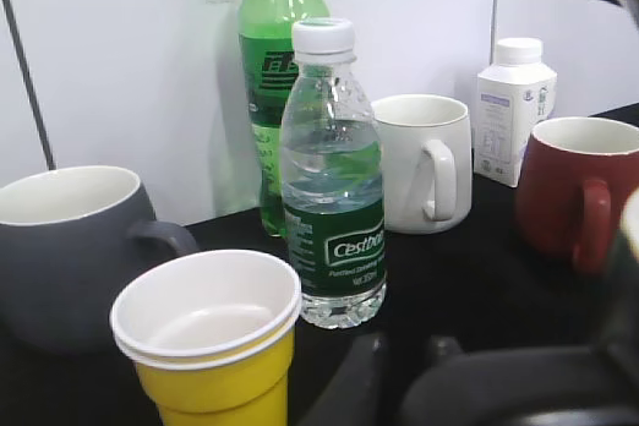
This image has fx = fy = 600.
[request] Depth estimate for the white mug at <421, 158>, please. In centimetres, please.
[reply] Around 43.7 centimetres.
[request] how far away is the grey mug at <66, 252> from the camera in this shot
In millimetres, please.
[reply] Around 310 millimetres.
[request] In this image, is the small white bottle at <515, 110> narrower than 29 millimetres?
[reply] No.
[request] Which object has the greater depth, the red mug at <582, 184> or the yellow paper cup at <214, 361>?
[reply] The red mug.
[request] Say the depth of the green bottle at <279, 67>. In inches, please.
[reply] Around 15.4 inches.
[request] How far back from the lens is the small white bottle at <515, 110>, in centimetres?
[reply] Around 53.6 centimetres.
